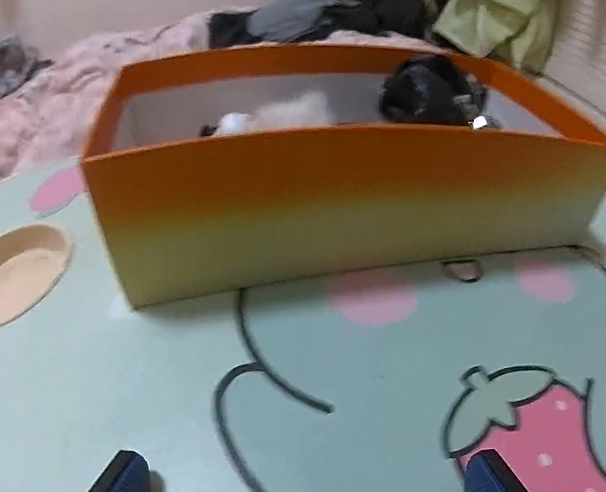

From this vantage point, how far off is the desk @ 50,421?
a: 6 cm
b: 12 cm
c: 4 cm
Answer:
b: 12 cm
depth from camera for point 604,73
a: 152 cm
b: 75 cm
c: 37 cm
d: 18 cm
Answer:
b: 75 cm
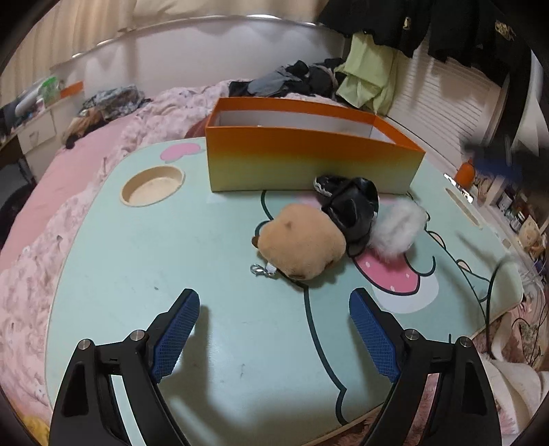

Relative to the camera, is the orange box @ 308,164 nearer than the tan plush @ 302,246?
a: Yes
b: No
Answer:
b: No
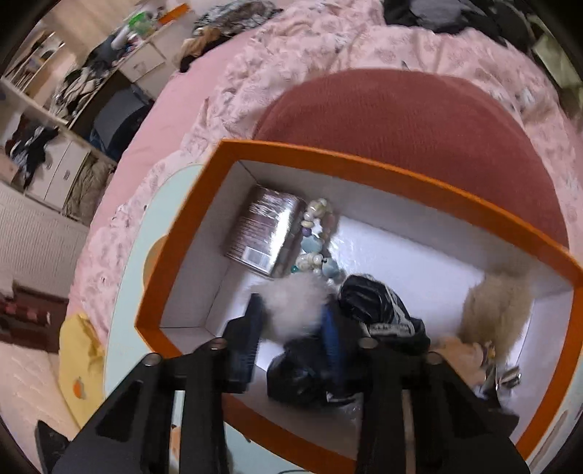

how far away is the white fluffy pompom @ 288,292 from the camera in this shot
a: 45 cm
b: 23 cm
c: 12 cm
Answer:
c: 12 cm
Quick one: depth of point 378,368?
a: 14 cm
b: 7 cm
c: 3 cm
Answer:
b: 7 cm
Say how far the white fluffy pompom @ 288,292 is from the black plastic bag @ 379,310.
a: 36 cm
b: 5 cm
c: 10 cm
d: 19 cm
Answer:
b: 5 cm
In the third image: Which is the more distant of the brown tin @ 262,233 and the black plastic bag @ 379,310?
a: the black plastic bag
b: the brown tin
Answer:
b: the brown tin
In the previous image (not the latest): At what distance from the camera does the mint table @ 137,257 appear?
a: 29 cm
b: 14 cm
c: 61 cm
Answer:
b: 14 cm
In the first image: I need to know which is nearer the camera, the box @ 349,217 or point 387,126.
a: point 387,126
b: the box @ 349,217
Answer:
a: point 387,126
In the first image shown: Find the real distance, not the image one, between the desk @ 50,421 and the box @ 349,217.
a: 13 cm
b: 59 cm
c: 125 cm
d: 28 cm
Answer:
a: 13 cm
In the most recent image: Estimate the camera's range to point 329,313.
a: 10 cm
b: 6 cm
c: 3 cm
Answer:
a: 10 cm
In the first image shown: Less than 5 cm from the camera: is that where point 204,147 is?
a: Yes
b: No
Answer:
b: No
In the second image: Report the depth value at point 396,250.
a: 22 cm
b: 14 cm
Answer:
b: 14 cm
